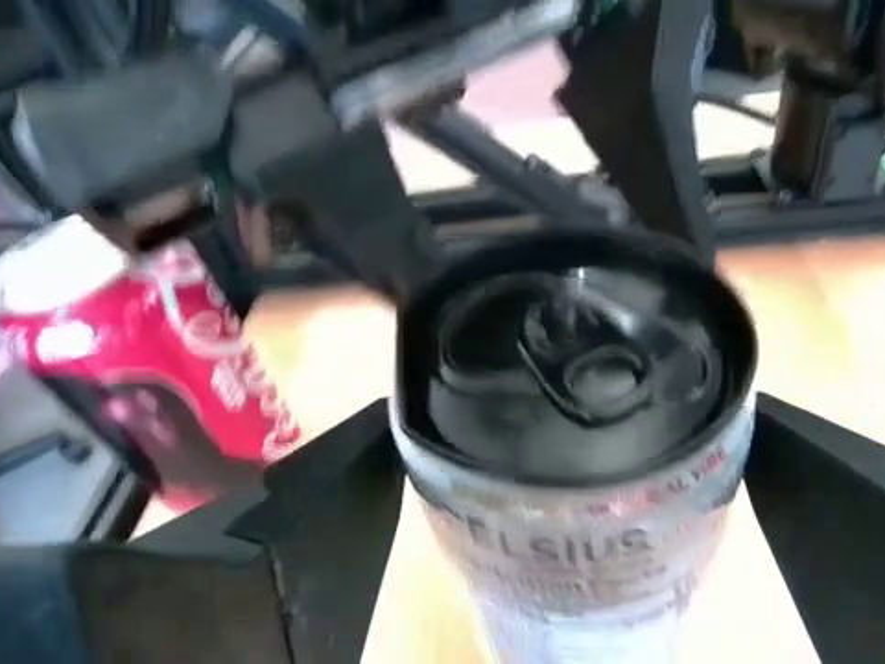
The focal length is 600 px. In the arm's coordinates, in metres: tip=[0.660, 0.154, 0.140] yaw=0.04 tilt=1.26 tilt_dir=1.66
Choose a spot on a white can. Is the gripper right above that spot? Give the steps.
White can: at (568, 460)
Spot straight below the gripper: (570, 433)
Error right in the image ~ -0.001 m
Error up in the image ~ -0.019 m
Image right, in the arm's axes = (cos(yaw), sin(yaw)) = (cos(0.04), sin(0.04)) = (0.999, 0.040)
Image up, in the arm's axes = (-sin(yaw), cos(yaw)) = (-0.040, 0.999)
Move = error right * image right + error up * image up = -0.001 * (0.999, 0.040) + (-0.019) * (-0.040, 0.999) = (0.000, -0.019) m
Goal = tip + move = (0.660, 0.154) + (0.000, -0.019) = (0.660, 0.135) m
Length of the move = sqrt(0.000**2 + (-0.019)**2) = 0.019 m
Lined up (within 0.02 m)? 0.019 < 0.02, so yes
